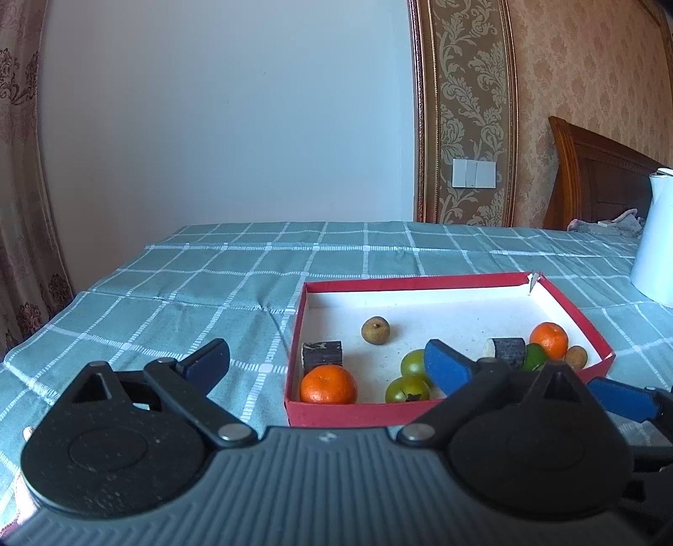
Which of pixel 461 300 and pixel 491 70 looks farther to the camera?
pixel 491 70

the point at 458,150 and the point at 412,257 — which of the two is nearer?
the point at 412,257

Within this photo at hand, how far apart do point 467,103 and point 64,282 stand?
1.502m

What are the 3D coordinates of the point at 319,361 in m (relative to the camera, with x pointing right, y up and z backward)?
(-0.006, -0.079, -0.253)

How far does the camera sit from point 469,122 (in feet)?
2.740

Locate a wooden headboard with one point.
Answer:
[597,177]

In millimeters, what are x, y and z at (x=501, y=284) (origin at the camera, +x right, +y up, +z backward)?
(235, -25, -376)

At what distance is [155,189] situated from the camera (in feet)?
2.784

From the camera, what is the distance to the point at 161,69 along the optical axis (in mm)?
712

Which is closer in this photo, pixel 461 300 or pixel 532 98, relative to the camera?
pixel 461 300

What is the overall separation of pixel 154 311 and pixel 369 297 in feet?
0.944

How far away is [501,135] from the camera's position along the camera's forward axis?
0.866 meters

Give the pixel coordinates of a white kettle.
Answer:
[654, 235]

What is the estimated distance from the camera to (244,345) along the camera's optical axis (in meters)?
0.321

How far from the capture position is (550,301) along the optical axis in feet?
1.091

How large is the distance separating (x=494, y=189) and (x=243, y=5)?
3.299 ft

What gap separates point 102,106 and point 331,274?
3.008 ft

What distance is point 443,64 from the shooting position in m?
0.754

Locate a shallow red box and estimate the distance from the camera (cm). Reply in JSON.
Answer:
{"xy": [420, 282], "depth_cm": 37.9}

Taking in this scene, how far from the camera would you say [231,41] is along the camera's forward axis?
2.354 ft
